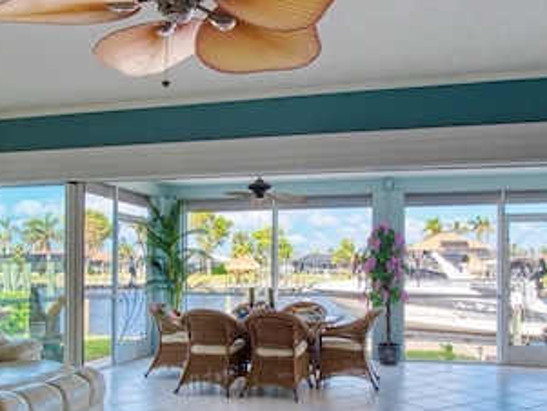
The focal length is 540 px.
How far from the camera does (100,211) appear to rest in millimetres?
6329

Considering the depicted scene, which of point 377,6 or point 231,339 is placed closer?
point 377,6

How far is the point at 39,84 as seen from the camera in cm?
424

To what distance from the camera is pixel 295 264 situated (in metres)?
7.88

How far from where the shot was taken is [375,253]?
7.12 m

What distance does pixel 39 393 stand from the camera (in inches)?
130

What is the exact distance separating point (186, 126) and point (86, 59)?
39.6 inches

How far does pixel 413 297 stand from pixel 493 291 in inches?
41.7

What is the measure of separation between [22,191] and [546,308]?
6.35 m

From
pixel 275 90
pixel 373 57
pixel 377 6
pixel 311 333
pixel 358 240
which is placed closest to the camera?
pixel 377 6

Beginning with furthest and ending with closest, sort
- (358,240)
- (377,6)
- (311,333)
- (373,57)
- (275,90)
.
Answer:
(358,240) > (311,333) > (275,90) > (373,57) > (377,6)

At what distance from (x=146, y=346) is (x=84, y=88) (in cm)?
435

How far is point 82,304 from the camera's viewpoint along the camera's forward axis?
16.1 ft

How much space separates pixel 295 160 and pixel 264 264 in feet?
12.8

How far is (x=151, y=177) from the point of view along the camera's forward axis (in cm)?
455

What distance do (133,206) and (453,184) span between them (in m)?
4.37

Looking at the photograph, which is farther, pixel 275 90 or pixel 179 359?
pixel 179 359

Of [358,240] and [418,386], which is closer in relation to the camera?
[418,386]

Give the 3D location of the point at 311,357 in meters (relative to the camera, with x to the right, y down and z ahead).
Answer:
(0.41, 1.63, 5.56)

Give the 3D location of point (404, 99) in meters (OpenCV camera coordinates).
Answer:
(0.97, -0.77, 4.09)

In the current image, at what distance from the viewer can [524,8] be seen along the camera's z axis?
2.95m

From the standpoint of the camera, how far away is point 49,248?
16.5 ft

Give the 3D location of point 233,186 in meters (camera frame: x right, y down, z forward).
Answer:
(-0.60, -0.25, 8.09)
